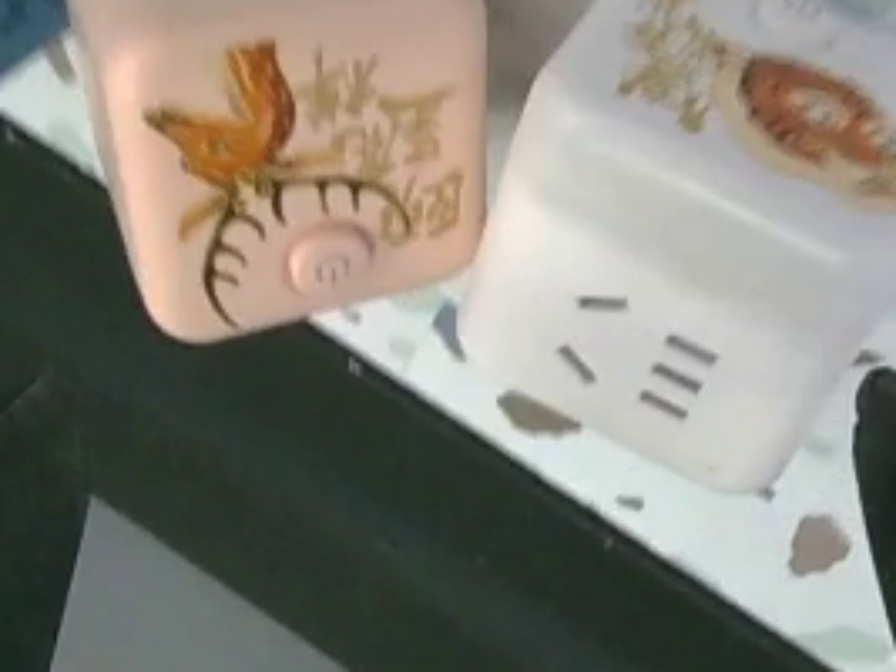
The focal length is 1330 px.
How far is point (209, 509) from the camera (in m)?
0.366
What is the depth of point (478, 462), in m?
0.313
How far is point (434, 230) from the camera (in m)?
0.214
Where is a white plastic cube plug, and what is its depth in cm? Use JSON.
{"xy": [719, 179], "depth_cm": 17.4}
